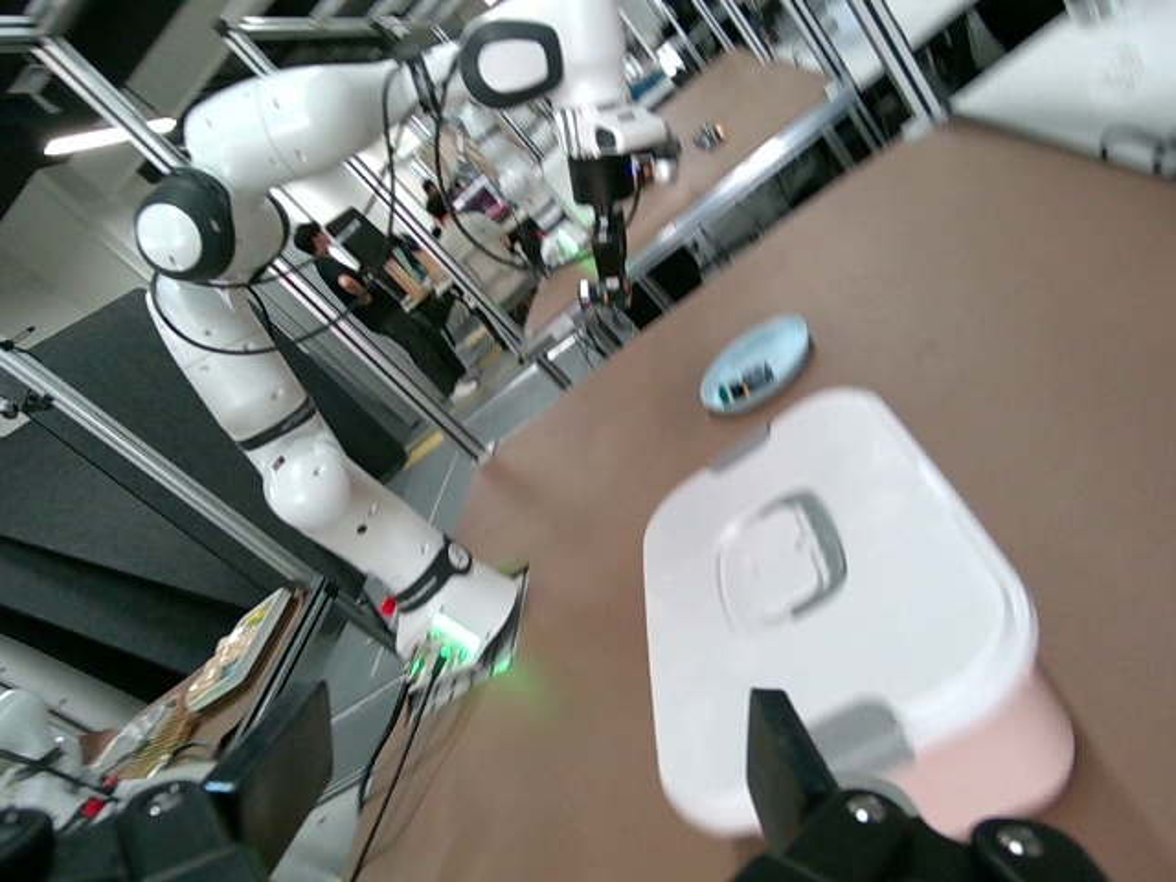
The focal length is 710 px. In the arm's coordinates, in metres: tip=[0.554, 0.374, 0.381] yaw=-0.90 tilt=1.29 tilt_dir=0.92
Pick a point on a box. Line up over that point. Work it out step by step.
Box: pixel (836, 607)
Where the gripper would land: below the image
Gap right in the image ≈ 0.015 m
Gap up in the image ≈ 0.223 m
Image right, in the arm's axes = (cos(yaw), sin(yaw)) = (cos(-0.90), sin(-0.90)) = (0.622, -0.783)
Image up, in the arm's axes = (-sin(yaw), cos(yaw)) = (0.783, 0.622)
Move = gap right × image right + gap up × image up = 0.015 × (0.622, -0.783) + 0.223 × (0.783, 0.622) = (0.184, 0.127) m
Target = tip + move = (0.554, 0.374) + (0.184, 0.127) = (0.738, 0.501) m
Distance to move = √(0.184² + 0.127²) = 0.224 m
Already lined up (within 0.02 m)? 0.224 ≥ 0.02, so no
